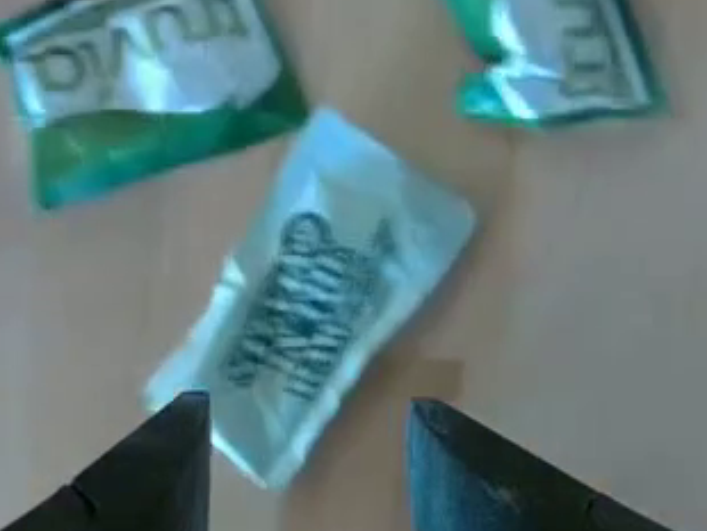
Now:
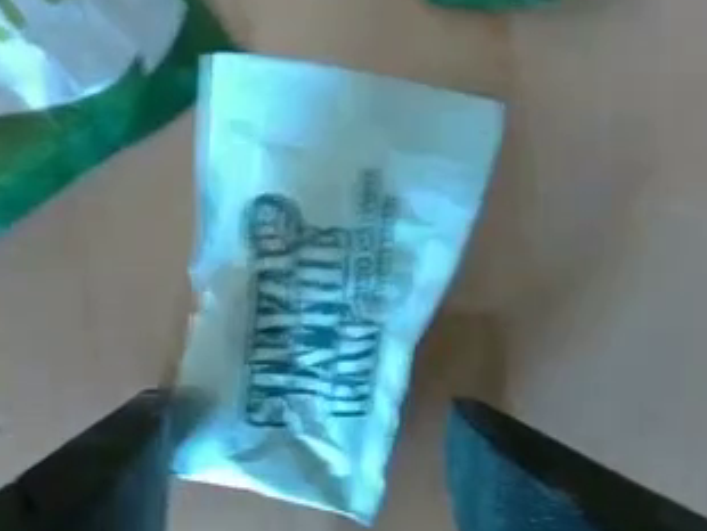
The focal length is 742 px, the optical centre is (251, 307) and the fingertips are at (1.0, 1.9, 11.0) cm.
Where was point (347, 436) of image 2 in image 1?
[291, 412]
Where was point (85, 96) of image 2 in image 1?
[188, 112]
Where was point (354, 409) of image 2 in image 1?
[306, 391]
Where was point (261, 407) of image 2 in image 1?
[238, 364]
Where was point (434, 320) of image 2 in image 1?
[390, 341]
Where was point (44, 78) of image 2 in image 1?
[164, 92]
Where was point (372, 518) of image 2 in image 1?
[284, 488]
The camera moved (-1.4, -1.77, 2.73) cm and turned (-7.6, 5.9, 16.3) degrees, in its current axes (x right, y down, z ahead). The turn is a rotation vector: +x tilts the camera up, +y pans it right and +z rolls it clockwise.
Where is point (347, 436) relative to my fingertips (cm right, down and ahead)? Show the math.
Match in image 1: (291, 412)
Lens distortion: small
Without the rotation = (291, 412) rotated by (7.6, -5.9, -16.3) degrees = (229, 310)
Parallax in y = 310 - 436 = -126 px
Pixels from centre = 310 - 307 = 3 px
Depth = (focal length * move down - pixels from centre * move ahead) / parallax = (742 * (-1.77) - 3 * 2.73) / (-126) = (-1313.34 - 8.19) / (-126) = -1321.53 / (-126) = 10.5 cm
Right of the camera = (x - centre x) * depth / focal length = (347 - 251) * 10.5 / 742 = 1.4 cm
Down from the camera = (y - centre y) * depth / focal length = (436 - 307) * 10.5 / 742 = 1.8 cm
Offset = (right, down, depth) - fingertips = (1.4, 1.8, 10.5) - (1.0, 1.9, 11.0) = (0.4, -0.1, -0.5) cm
Would closing now pinch that exact spot? yes
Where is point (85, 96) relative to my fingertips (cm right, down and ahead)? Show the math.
Match in image 1: (188, 112)
Lens distortion: small
Without the rotation = (188, 112) rotated by (7.6, -5.9, -16.3) degrees = (36, 38)
Parallax in y = 38 - 96 = -58 px
Pixels from centre = 38 - 307 = -269 px
Depth = (focal length * move down - pixels from centre * move ahead) / parallax = (742 * (-1.77) - (-269) * 2.73) / (-58) = (-1313.34 - (-734.37)) / (-58) = -578.97 / (-58) = 10.0 cm
Right of the camera = (x - centre x) * depth / focal length = (85 - 251) * 10.0 / 742 = -2.2 cm
Down from the camera = (y - centre y) * depth / focal length = (96 - 307) * 10.0 / 742 = -2.8 cm
Offset = (right, down, depth) - fingertips = (-2.2, -2.8, 10.0) - (1.0, 1.9, 11.0) = (-3.2, -4.7, -1.0) cm
Would closing now pinch that exact spot? no
